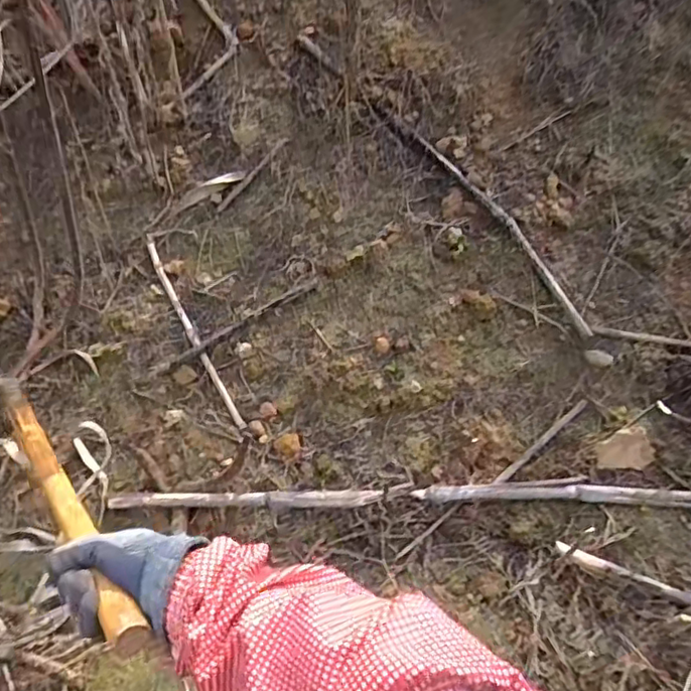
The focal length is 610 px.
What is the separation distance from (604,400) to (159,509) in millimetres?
609

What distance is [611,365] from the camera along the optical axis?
83.5 cm

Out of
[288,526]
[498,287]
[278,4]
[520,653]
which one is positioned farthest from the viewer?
[278,4]

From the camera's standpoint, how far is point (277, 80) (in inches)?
37.97

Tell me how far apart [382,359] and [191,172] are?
1.400ft

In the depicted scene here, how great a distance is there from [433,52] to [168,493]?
755 millimetres

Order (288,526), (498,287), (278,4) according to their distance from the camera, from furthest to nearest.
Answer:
1. (278,4)
2. (498,287)
3. (288,526)

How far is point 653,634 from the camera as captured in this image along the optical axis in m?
0.715

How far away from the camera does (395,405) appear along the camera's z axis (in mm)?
846

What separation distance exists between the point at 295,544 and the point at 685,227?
0.685 m

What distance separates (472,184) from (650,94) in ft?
0.975

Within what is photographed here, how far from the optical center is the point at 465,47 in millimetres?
948

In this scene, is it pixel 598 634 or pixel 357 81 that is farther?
pixel 357 81

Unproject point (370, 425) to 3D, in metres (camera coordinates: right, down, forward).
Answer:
(0.034, 0.111, 0.842)

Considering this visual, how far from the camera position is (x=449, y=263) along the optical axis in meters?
0.897

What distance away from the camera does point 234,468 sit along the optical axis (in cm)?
75.3

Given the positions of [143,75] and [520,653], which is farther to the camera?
[143,75]

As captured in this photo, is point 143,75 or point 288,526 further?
point 143,75

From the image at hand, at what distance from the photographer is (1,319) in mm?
954

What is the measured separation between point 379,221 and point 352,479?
39.1 cm

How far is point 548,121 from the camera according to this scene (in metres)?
0.926

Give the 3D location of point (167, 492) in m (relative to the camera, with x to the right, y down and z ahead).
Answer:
(-0.227, 0.187, 0.777)

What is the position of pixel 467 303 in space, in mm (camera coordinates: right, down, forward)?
(174, -59, 864)
